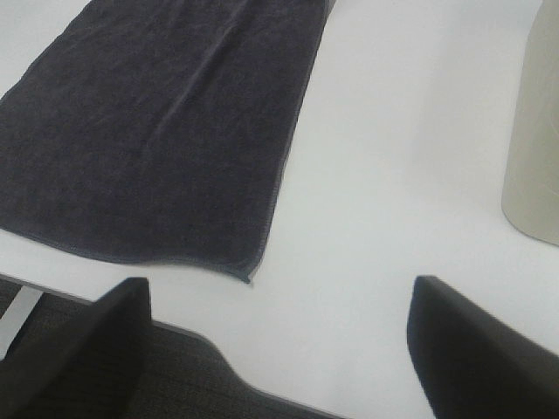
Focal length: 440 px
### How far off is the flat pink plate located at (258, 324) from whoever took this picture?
There isn't a flat pink plate in this view.

### From the camera, how far is the towel located at (166, 122)?
46.1 cm.

